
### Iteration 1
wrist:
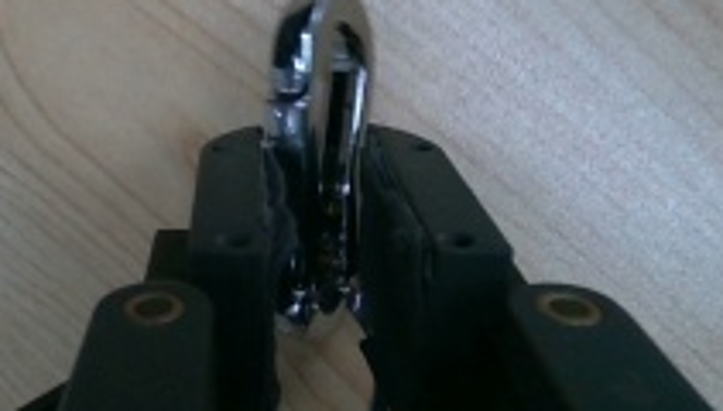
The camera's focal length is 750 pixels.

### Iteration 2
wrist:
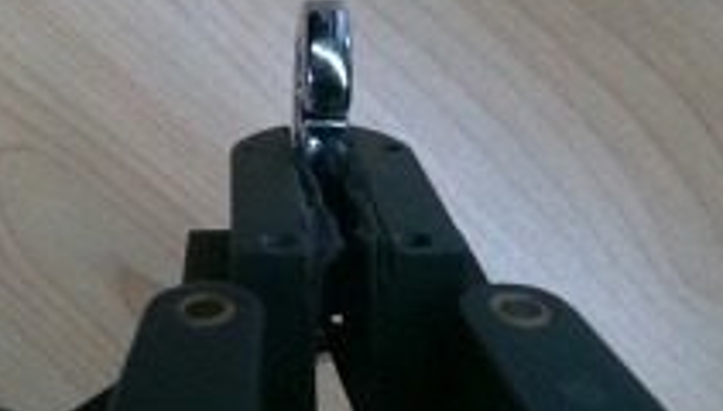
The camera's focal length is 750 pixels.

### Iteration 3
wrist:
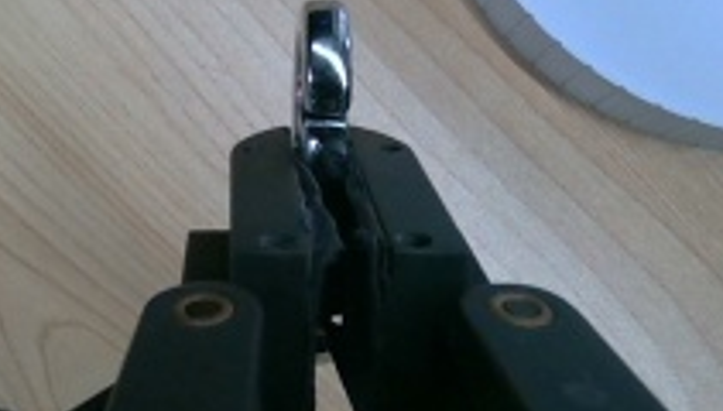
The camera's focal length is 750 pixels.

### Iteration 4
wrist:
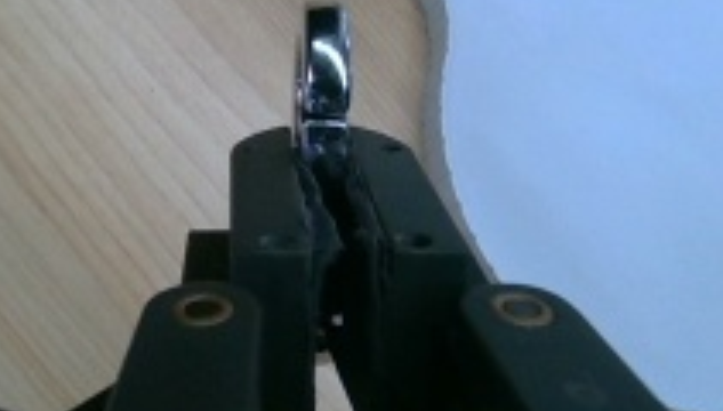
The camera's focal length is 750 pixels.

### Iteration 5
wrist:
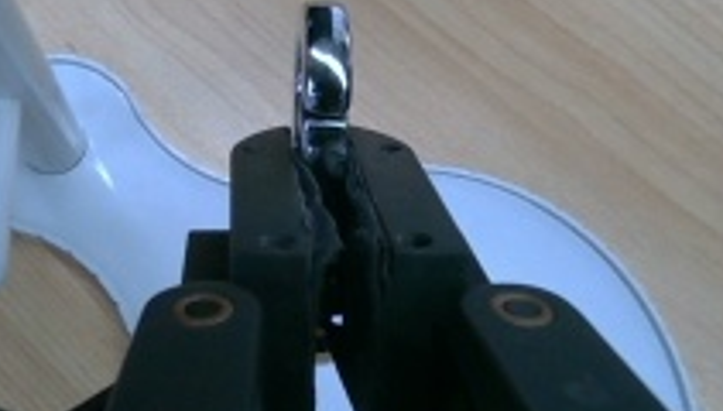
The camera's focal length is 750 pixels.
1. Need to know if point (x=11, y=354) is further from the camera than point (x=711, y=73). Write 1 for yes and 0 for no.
0
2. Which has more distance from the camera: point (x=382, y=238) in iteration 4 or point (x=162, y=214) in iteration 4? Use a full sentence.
Between point (x=162, y=214) in iteration 4 and point (x=382, y=238) in iteration 4, the more distant from the lens is point (x=162, y=214) in iteration 4.
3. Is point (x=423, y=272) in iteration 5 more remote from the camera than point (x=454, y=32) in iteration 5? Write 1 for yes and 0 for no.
0
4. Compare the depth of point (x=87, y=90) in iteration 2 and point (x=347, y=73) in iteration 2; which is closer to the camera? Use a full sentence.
Comparing point (x=87, y=90) in iteration 2 with point (x=347, y=73) in iteration 2, the nearer to the camera is point (x=347, y=73) in iteration 2.
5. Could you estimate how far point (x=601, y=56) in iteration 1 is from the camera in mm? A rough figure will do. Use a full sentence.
Point (x=601, y=56) in iteration 1 lies at roughly 120 millimetres from the camera.
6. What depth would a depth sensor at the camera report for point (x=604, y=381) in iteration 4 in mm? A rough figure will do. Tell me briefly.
Point (x=604, y=381) in iteration 4 is at a depth of 67 millimetres.
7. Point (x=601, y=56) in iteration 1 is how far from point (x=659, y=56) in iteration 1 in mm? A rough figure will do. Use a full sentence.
The direct distance between point (x=659, y=56) in iteration 1 and point (x=601, y=56) in iteration 1 works out to 9 millimetres.
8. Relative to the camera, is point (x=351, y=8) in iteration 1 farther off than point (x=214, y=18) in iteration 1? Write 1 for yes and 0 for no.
0
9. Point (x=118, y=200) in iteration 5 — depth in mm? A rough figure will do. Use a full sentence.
Along the camera's viewing axis, point (x=118, y=200) in iteration 5 is 221 millimetres out.
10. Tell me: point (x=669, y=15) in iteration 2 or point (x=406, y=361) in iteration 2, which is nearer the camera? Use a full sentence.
Between point (x=669, y=15) in iteration 2 and point (x=406, y=361) in iteration 2, the one more in the foreground is point (x=406, y=361) in iteration 2.
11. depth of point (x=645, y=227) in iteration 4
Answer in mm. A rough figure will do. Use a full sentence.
Point (x=645, y=227) in iteration 4 has a depth from the camera of 239 millimetres.
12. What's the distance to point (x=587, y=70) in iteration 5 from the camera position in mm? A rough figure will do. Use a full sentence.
The distance between the lens and point (x=587, y=70) in iteration 5 is 276 millimetres.
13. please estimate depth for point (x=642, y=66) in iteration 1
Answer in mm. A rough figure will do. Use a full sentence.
Point (x=642, y=66) in iteration 1 lies at roughly 121 millimetres from the camera.
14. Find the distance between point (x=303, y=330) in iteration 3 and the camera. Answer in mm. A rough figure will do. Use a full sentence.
The photo places point (x=303, y=330) in iteration 3 at a depth of 82 millimetres.
